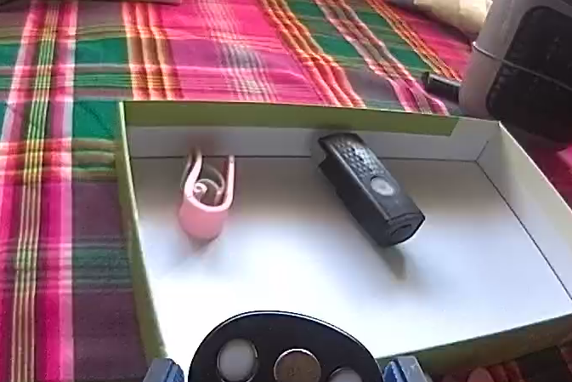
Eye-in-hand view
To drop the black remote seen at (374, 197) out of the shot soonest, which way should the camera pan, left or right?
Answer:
left
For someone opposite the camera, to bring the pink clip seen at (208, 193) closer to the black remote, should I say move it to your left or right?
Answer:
left
